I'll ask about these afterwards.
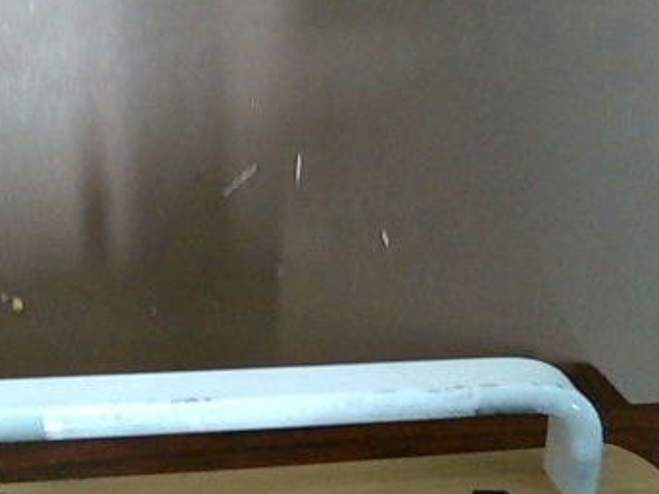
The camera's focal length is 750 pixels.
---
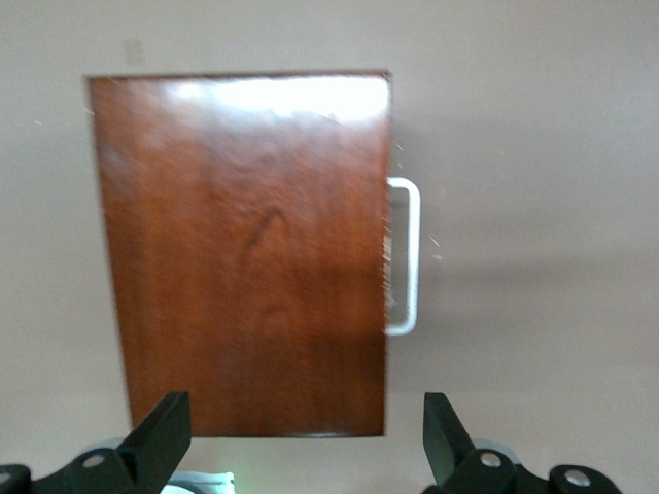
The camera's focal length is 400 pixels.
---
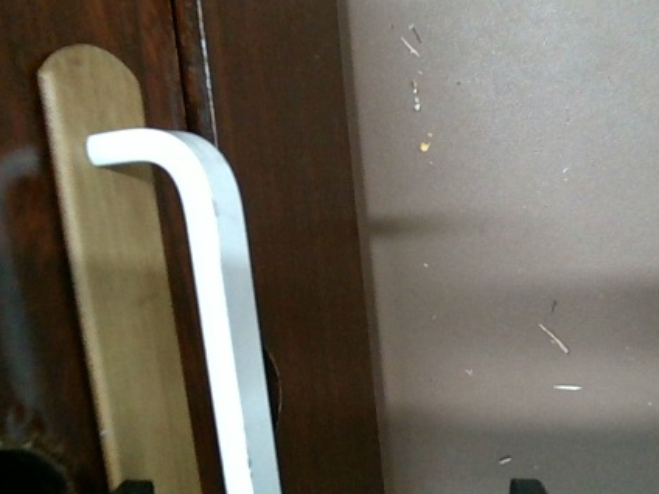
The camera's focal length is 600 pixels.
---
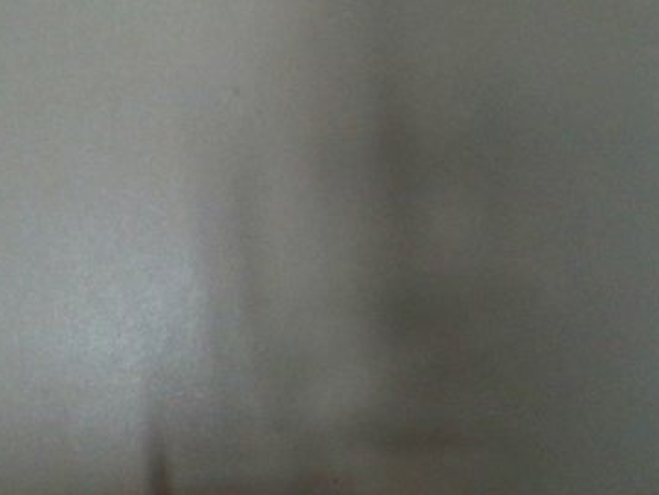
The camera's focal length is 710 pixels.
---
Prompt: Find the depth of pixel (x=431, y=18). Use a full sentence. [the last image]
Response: Looking through the camera, pixel (x=431, y=18) is about 11.9 inches away.

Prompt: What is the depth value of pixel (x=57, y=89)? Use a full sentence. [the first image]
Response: Seen from the camera, pixel (x=57, y=89) lies at a depth of 10.4 inches.

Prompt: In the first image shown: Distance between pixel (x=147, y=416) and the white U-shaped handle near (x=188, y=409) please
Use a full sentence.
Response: A straight line from pixel (x=147, y=416) to the white U-shaped handle near (x=188, y=409) would be 0.4 inches long.

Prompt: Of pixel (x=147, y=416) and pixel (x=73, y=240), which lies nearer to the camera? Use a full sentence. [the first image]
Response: The nearer to the camera, of pixel (x=147, y=416) and pixel (x=73, y=240), is pixel (x=147, y=416).

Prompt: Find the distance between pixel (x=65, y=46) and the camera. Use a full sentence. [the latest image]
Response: Relative to the camera, pixel (x=65, y=46) sits at a depth of 11.5 inches.

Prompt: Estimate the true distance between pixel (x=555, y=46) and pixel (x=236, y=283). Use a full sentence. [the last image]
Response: The distance from pixel (x=555, y=46) to pixel (x=236, y=283) is 6.4 inches.

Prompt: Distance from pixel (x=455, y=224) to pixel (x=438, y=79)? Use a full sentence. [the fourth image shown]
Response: distance from pixel (x=438, y=79) to pixel (x=455, y=224) is roughly 2.3 inches

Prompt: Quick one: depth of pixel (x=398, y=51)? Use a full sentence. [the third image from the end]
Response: The distance between the camera and pixel (x=398, y=51) comes out to 20.4 inches.

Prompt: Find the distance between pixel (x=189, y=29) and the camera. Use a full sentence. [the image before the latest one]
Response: Pixel (x=189, y=29) lies at roughly 7.1 inches from the camera.

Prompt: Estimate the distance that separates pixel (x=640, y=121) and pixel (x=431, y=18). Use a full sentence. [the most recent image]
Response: In the real scene, pixel (x=640, y=121) and pixel (x=431, y=18) are separated by 3.8 inches, point to point.

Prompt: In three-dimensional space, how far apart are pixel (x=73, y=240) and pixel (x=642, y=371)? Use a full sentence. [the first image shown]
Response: Pixel (x=73, y=240) and pixel (x=642, y=371) are 10.3 inches apart.

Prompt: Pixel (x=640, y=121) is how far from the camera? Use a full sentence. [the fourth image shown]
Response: Pixel (x=640, y=121) has a depth from the camera of 12.1 inches.

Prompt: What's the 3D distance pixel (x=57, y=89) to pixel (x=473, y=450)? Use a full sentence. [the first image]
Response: Going straight from pixel (x=57, y=89) to pixel (x=473, y=450) covers 7.4 inches.

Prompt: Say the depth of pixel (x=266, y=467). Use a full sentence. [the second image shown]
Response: From the lens, pixel (x=266, y=467) is about 25.3 inches away.

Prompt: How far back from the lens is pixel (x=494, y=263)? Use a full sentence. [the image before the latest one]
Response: Measured from the camera, pixel (x=494, y=263) is 10.3 inches away.

